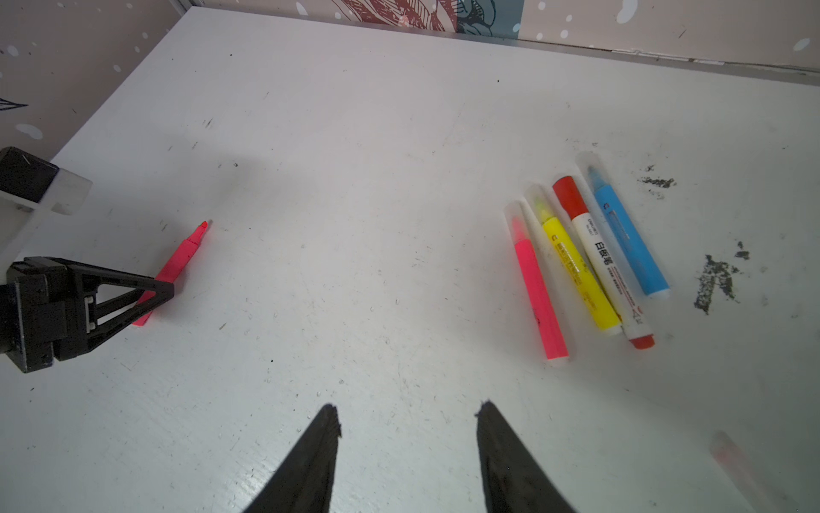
how far do I still have to push forward to be even with the blue pen at x=642, y=262
Reply in plain English.
Moving straight along its axis, the tool tip reaches the level of the blue pen at x=642, y=262 after 13.7 centimeters.
TCP to the translucent pen cap at x=536, y=198, side/vertical/depth components? Reply in plain English.
The arm brings its fingertips to the translucent pen cap at x=536, y=198 by translating the gripper 12.2 centimeters to the right, 0.8 centimeters up and 19.8 centimeters forward.
Sideways move to line up with the blue pen at x=642, y=262, please. Reply in plain English.
Measured left/right from the fingertips, the blue pen at x=642, y=262 sits 18.8 centimeters to the right.
How far should I advance the hand so its fingertips are level with the pink pen at x=553, y=343? Reply in plain English.
Counting only the direction the gripper points, the pink pen at x=553, y=343 is ahead of the jaw tips by 10.3 centimeters.
Lateral shift needed to align the end effector with the pink pen at x=553, y=343? Reply in plain English.
Lining my fingers up with the pink pen at x=553, y=343 takes a sideways move of 11.2 centimeters to the right.
How far in front of the end effector tip, along its axis, is the yellow pen at x=593, y=296? Reply in plain English.
In the pointing direction, the distance still to close between the jaws and the yellow pen at x=593, y=296 is 12.4 centimeters.
Would you say the yellow pen at x=593, y=296 is left or right of the gripper? Reply in plain English.
To center on the yellow pen at x=593, y=296, the arm must translate right.
